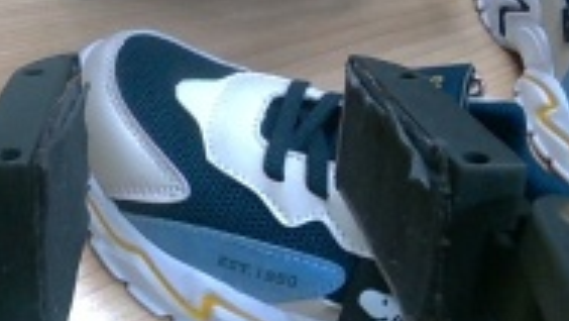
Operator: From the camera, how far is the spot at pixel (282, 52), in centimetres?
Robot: 34.0 centimetres
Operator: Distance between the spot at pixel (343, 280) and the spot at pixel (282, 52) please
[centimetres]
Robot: 16.0 centimetres
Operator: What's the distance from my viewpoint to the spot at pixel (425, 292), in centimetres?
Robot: 8.9 centimetres
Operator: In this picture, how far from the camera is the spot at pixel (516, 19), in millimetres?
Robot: 447 millimetres
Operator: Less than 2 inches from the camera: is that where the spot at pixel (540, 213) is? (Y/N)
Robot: N
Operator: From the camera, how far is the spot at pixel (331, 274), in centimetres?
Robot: 20.9 centimetres
